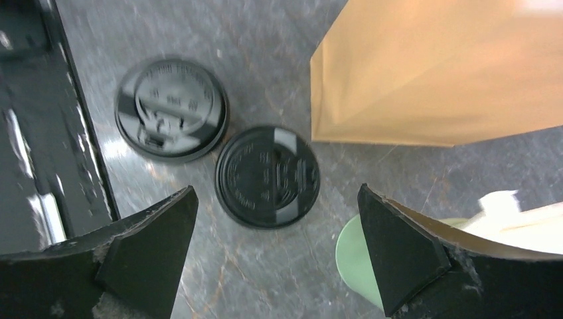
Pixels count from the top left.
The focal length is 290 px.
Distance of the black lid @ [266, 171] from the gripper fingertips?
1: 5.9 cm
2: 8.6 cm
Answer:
2
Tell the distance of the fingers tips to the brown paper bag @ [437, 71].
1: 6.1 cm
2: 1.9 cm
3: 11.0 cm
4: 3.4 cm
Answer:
3
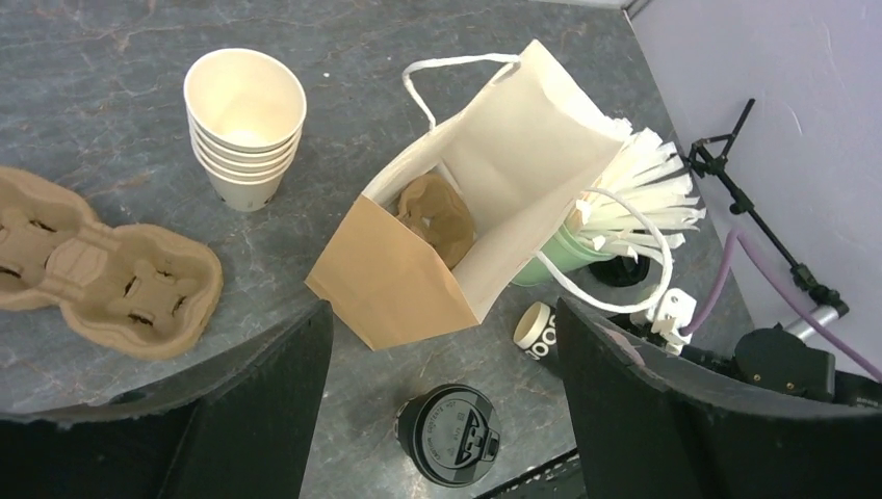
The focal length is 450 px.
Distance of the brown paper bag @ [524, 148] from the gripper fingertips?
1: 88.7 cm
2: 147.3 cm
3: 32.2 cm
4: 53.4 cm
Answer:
3
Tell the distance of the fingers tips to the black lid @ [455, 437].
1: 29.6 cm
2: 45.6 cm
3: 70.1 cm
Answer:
1
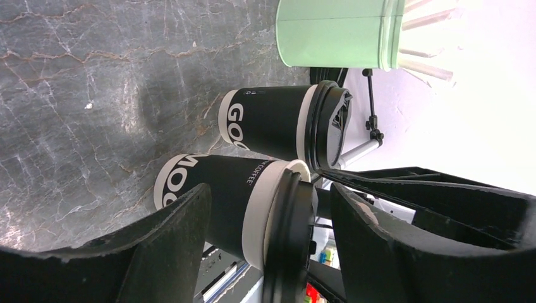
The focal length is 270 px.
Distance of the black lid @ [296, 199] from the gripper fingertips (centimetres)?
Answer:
2.2 cm
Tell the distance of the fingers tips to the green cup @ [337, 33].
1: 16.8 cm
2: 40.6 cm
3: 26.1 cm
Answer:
3
